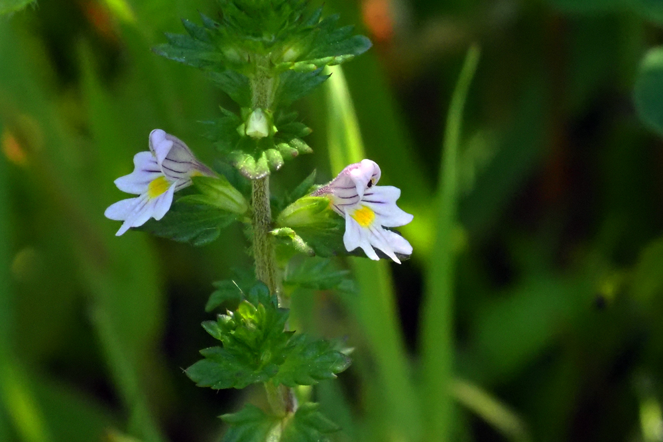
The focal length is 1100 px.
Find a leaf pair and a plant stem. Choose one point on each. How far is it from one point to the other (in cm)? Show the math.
Leaf pair: pixel (263, 348), depth ≈ 10.1 cm
Plant stem: pixel (264, 237), depth ≈ 10.3 cm
Gap across the image ≈ 1.0 cm
Depth gap = 10.3 − 10.1 = 0.2 cm
Distance = √(gap across the image² + depth gap²) = √(1.0² + 0.2²) = 1.0 cm
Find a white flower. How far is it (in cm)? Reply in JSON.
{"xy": [155, 181], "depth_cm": 10.5}
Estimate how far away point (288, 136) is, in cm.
10.2
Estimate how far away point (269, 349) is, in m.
0.10
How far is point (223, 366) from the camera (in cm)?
10.2
